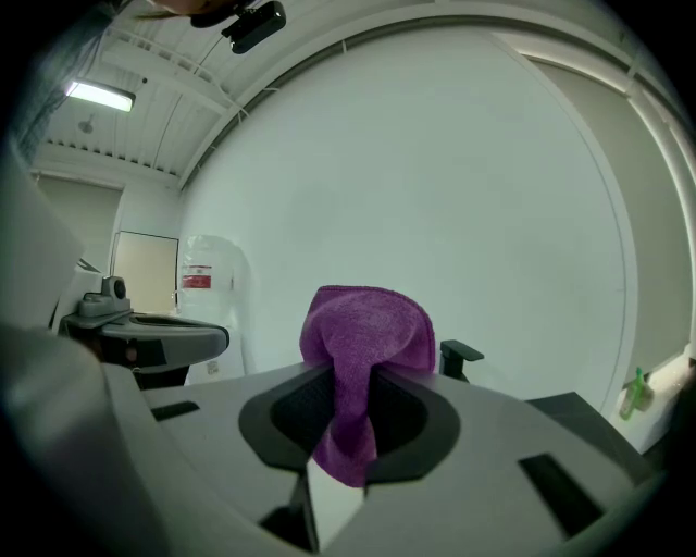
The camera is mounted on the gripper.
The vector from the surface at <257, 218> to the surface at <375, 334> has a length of 83 cm.
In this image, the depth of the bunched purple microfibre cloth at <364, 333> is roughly 9 cm.
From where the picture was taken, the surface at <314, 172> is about 56 cm away.
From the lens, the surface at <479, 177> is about 33 cm away.
